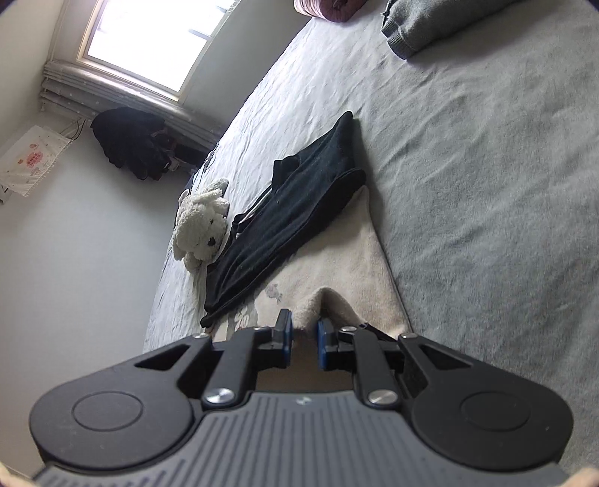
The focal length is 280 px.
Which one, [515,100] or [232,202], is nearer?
[515,100]

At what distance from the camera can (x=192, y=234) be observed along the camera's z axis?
0.598 m

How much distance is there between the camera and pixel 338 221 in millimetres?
275

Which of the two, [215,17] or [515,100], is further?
[215,17]

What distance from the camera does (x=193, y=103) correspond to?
2266 mm

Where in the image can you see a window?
(149, 41)

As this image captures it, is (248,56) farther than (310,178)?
Yes

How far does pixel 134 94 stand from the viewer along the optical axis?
1953 mm

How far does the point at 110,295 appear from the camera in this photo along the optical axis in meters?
1.701

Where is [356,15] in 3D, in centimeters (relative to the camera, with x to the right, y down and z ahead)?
(14.1, -59.5, 51.3)

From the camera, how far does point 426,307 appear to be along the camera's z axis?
0.164m

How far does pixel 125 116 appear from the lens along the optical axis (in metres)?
2.034

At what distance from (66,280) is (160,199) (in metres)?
1.207

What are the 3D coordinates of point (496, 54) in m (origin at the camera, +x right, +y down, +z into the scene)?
(0.180, -0.179, 0.160)

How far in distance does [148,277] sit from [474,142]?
2.283m

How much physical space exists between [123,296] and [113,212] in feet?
2.519

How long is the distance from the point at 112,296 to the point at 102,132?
1.620m

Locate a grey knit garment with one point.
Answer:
(430,22)

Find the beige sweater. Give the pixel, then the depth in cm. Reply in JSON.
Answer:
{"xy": [356, 262], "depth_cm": 22.9}

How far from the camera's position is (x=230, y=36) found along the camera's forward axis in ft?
5.933

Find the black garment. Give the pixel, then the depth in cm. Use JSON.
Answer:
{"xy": [288, 209], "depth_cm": 35.9}
